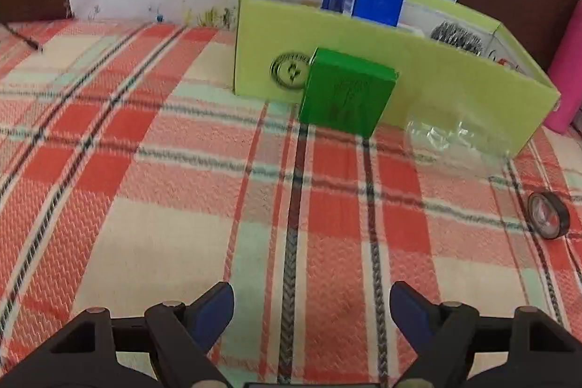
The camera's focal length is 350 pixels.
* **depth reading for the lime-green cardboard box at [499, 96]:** 248 mm
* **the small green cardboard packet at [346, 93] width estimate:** 61 mm
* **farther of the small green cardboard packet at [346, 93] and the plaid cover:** The small green cardboard packet
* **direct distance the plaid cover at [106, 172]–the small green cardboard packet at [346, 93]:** 175 mm
